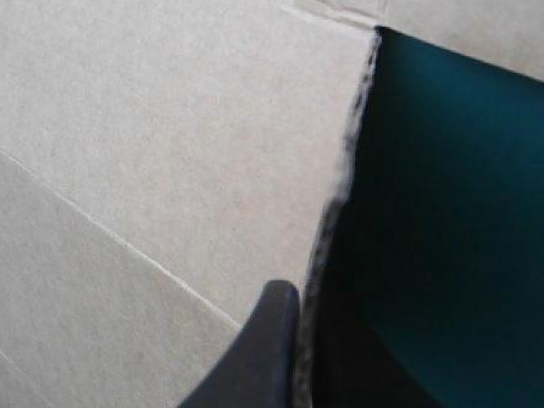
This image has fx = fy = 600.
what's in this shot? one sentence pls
A close-up of brown cardboard with crease lines and a rough cut edge, a dark teal area to the right, and dark gripper fingers at the bottom.

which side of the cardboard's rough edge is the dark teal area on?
To the right of it

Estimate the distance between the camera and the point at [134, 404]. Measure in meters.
0.289m

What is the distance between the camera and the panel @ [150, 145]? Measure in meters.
0.210m

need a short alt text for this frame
Dark gripper fingertips at the edge of a creased cardboard sheet.

